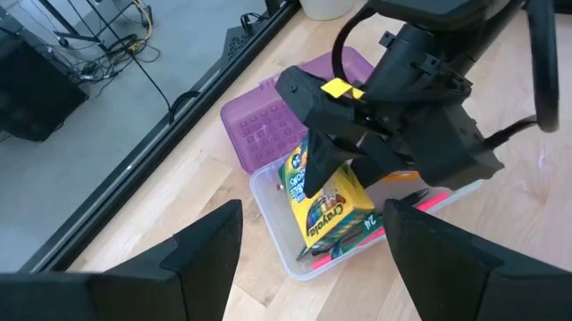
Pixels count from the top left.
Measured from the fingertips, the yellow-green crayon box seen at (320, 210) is 6.7 inches away.
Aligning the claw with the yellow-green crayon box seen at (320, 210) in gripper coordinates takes 0.8 inches to the right and 3.2 inches down.
